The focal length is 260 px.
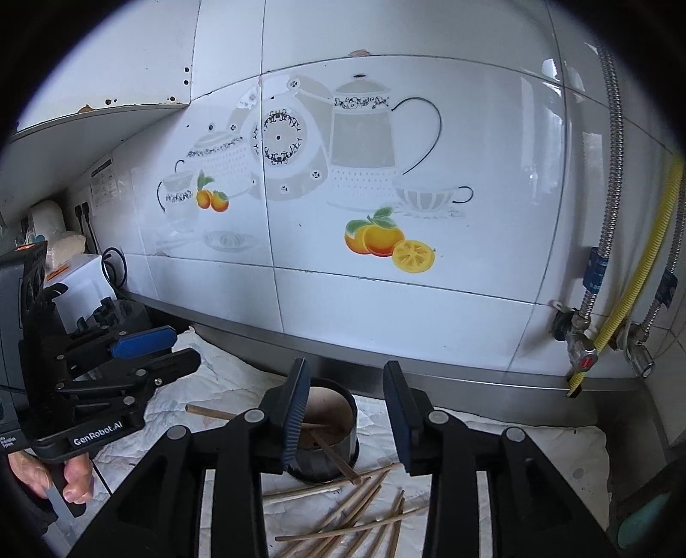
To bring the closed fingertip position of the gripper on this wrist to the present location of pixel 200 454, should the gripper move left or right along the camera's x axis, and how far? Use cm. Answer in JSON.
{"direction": "left", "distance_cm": 4.5}

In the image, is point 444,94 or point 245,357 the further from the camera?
point 245,357

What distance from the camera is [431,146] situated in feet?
0.698

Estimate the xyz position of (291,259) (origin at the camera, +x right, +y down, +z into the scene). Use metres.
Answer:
(-0.066, -0.046, 0.324)

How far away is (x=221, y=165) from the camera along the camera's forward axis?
28.4cm

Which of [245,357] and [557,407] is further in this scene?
[245,357]

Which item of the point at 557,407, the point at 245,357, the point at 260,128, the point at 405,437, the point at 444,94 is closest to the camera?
the point at 405,437

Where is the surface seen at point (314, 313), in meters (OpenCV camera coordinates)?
(-0.041, 0.023, 0.355)

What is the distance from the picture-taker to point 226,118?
0.250 meters

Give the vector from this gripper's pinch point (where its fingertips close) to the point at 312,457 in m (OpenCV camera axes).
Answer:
(-0.035, 0.135, 0.113)

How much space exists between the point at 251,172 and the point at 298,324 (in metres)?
0.217

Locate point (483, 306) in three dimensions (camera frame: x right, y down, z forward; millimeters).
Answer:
(161, 11, 275)

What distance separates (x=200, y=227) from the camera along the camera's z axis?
1.128 feet

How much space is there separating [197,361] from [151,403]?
1.198ft

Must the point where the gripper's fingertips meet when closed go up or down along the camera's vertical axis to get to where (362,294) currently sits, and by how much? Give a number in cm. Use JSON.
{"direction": "up", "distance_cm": 3.9}

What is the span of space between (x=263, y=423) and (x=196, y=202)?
14.21 inches

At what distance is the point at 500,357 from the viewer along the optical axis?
29.9cm

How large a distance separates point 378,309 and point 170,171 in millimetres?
376

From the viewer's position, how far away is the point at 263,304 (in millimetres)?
377

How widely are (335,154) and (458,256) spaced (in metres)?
0.167

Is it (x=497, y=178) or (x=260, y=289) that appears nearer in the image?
(x=497, y=178)

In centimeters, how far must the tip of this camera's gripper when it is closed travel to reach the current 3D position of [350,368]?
22.5

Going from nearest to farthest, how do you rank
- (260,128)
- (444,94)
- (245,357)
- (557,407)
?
1. (444,94)
2. (260,128)
3. (557,407)
4. (245,357)

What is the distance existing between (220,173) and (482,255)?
1.089 ft

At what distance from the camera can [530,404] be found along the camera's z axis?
0.930 ft

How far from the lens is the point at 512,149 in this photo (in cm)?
18.6

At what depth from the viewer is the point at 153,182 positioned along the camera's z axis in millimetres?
330
